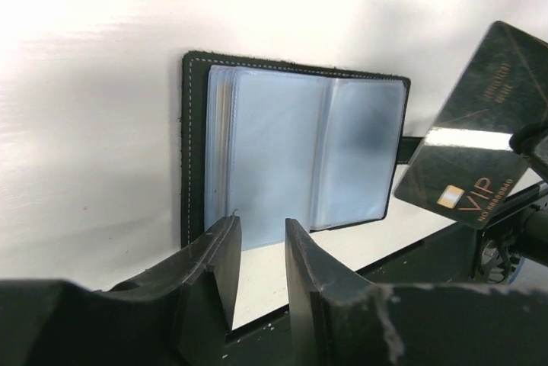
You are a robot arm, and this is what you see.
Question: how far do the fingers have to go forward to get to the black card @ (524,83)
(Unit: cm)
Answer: around 4.5 cm

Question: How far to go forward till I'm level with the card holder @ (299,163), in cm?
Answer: around 5.0 cm

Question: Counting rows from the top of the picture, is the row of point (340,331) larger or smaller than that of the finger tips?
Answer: larger

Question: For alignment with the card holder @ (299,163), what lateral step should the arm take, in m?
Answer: right: 0.020 m

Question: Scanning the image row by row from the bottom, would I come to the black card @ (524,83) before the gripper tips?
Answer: no

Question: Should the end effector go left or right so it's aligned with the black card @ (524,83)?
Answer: right

